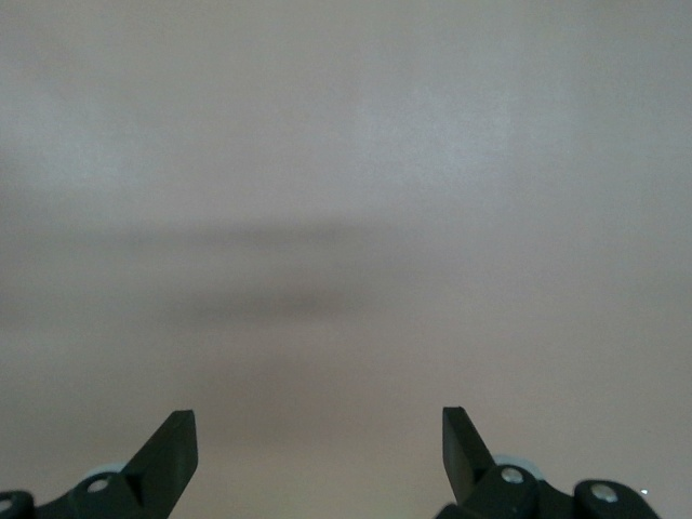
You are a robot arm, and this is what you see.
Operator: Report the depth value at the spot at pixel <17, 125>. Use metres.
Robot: Looks like 0.562 m.
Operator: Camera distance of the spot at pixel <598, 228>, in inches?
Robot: It's about 21.6 in away.
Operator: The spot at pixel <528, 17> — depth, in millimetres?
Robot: 503 mm, roughly.
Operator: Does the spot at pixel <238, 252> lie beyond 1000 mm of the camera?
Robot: No.
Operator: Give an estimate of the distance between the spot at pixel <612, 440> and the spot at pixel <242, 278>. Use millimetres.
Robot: Roughly 586 mm in a straight line.
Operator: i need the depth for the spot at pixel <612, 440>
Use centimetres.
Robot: Depth: 60.6 cm.
